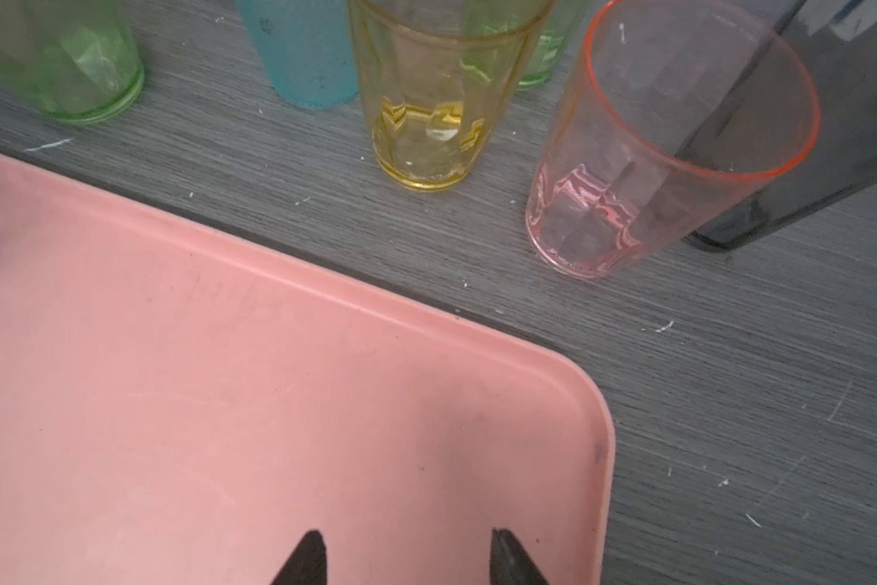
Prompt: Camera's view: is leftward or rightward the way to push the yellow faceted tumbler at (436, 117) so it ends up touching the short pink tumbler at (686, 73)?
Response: rightward

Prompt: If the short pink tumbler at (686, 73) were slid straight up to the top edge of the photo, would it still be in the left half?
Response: no

